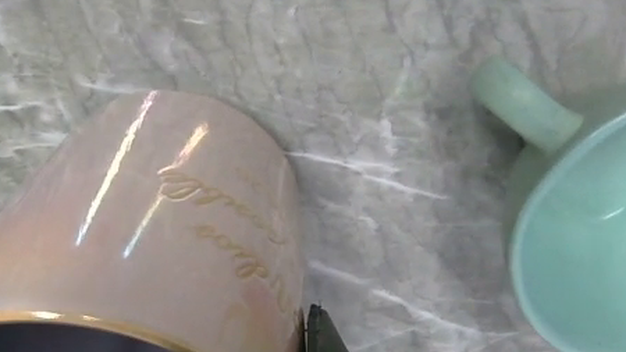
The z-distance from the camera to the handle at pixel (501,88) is 0.134 m.
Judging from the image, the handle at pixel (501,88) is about 0.029 m long.
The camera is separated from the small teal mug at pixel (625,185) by 0.196 m.
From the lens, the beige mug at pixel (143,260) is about 0.098 m away.
